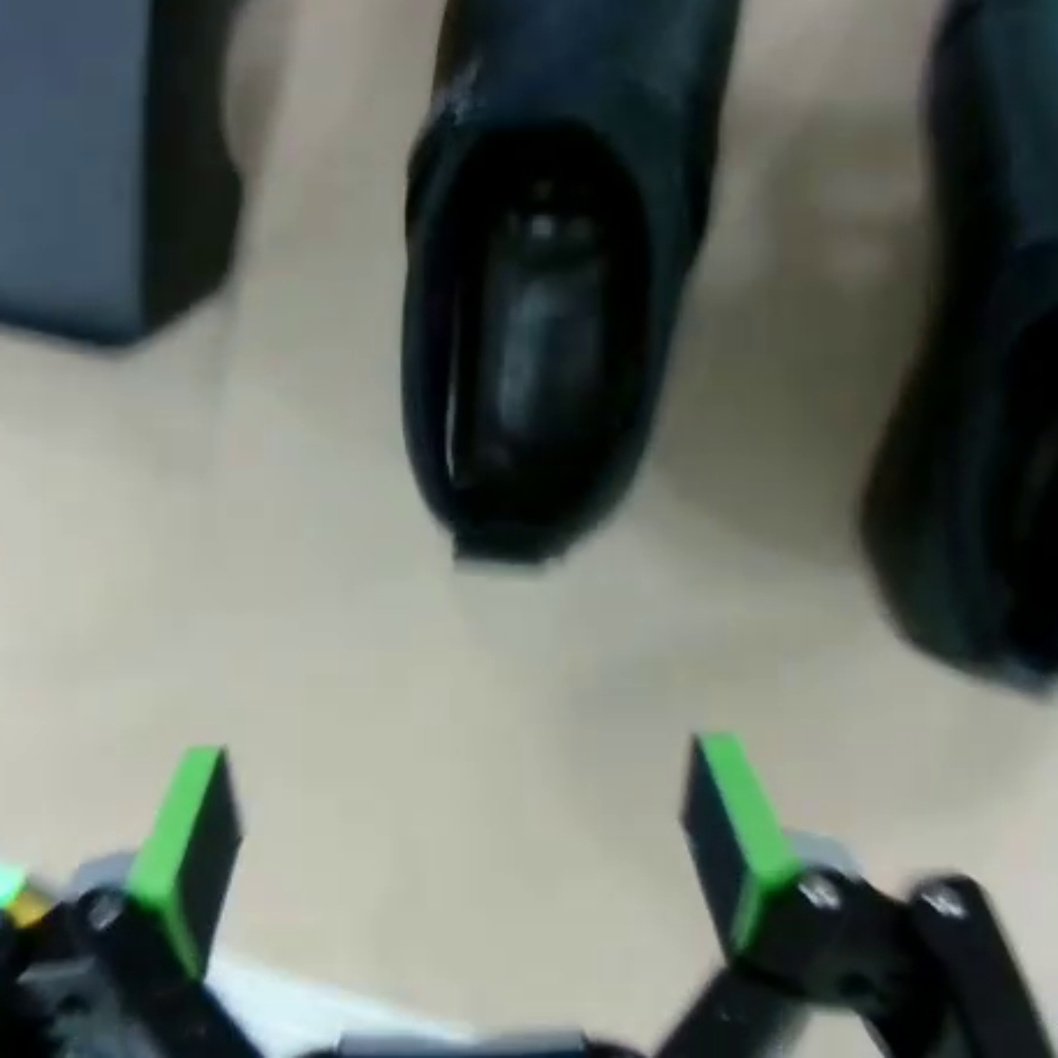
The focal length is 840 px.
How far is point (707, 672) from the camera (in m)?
0.308
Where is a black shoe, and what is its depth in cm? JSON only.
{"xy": [566, 156], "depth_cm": 17.9}
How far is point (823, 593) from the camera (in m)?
0.289
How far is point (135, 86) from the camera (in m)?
0.204
